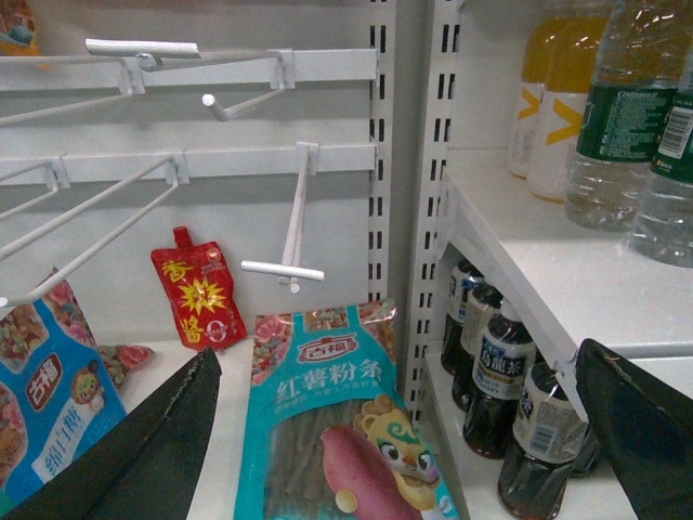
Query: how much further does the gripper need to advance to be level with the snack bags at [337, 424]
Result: approximately 222 mm
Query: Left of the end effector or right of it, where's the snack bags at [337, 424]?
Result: left
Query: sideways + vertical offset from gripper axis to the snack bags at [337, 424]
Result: left 25 mm, down 286 mm
